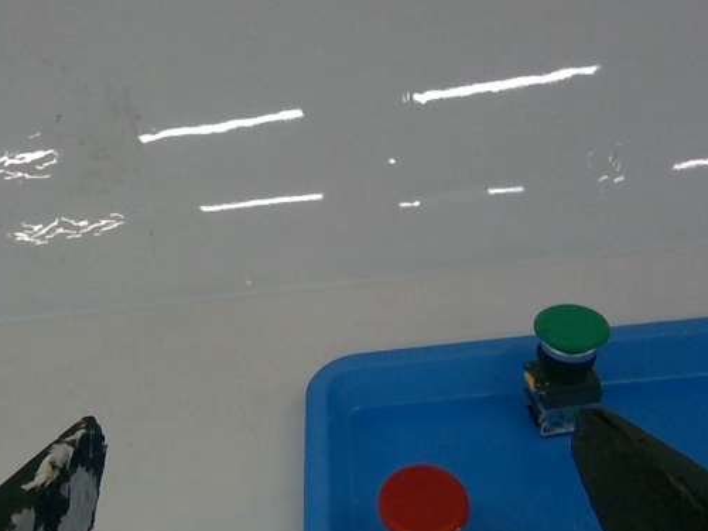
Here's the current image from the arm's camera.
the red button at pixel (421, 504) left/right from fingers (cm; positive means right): +4.7
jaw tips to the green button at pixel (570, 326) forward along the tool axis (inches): 7.3
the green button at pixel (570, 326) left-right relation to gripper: right
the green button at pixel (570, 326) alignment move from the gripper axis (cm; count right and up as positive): [+14.6, -9.9]
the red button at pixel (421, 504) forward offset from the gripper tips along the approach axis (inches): 3.4
